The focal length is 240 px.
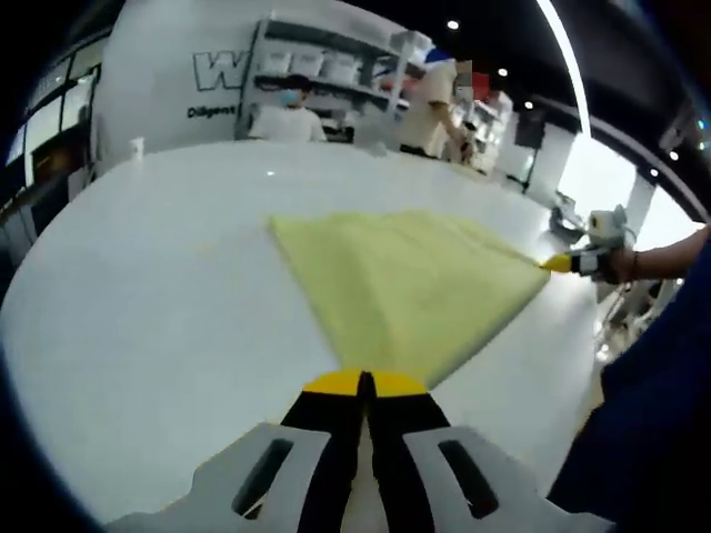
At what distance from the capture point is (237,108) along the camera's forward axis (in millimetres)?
1837

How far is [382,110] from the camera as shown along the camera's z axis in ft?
8.700

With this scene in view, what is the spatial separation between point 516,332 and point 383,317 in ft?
0.446

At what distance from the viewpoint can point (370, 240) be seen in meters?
0.255

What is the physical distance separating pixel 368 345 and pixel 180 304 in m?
0.142

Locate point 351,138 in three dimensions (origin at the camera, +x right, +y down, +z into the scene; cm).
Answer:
(-9.3, -126.3, 207.8)

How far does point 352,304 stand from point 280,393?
87 mm

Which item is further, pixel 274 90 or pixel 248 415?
pixel 274 90

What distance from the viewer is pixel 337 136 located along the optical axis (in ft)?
7.037

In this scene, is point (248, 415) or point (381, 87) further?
point (381, 87)

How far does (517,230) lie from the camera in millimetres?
491

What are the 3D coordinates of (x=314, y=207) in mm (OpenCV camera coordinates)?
(-64, -84, 319)

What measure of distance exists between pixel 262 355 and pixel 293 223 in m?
0.171

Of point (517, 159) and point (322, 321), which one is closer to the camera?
point (322, 321)

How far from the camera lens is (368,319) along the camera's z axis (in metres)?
0.167

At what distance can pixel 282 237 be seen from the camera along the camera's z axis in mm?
237

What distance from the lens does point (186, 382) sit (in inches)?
3.78

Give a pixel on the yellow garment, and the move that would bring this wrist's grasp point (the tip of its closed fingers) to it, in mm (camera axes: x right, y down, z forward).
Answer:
(404, 283), offset (41, -36, 84)
